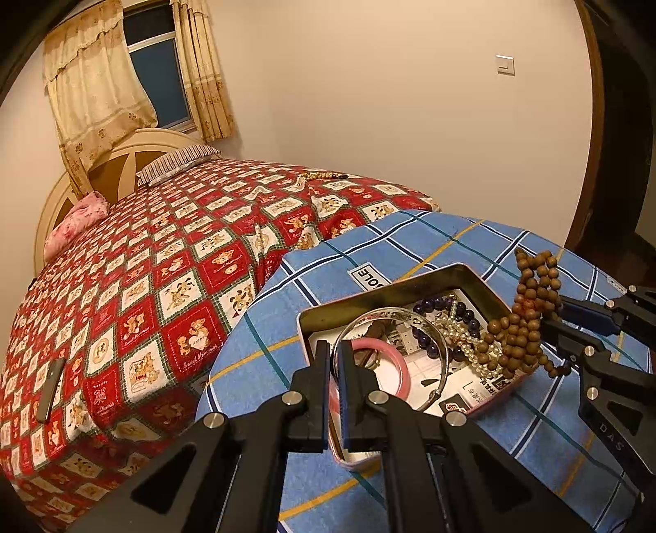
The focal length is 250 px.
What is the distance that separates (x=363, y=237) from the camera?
0.359 meters

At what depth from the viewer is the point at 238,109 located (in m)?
1.359

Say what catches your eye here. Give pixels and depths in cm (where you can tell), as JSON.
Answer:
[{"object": "open tin box", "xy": [324, 318], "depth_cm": 24.6}, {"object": "pearl strand", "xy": [468, 342]}, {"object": "blue cloth", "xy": [410, 242], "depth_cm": 34.3}, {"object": "pink bangle", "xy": [404, 371]}, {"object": "silver bangle", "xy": [441, 340]}, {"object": "red patterned quilt", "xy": [164, 254], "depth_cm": 45.0}]

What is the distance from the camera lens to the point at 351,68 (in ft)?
2.911

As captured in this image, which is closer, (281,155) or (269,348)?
(269,348)

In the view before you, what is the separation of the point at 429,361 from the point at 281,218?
1.183 ft

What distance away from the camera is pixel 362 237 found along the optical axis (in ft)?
1.178

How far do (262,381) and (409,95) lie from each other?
1.136m

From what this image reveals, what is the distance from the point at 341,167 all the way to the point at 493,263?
1238 millimetres

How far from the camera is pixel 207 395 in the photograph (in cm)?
21.0

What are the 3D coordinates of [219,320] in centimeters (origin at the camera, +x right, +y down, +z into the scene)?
(-14.6, 5.2, 30.8)

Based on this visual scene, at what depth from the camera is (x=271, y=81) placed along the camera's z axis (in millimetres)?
1253

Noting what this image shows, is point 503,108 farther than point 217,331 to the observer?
Yes

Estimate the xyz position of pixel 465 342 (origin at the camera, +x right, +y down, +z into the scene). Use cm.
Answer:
(12.6, 5.7, 20.6)

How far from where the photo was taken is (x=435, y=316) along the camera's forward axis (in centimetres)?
25.1

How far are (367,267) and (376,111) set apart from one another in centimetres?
103.3

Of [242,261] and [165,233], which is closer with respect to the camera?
[242,261]

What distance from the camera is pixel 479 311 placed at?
0.790 feet
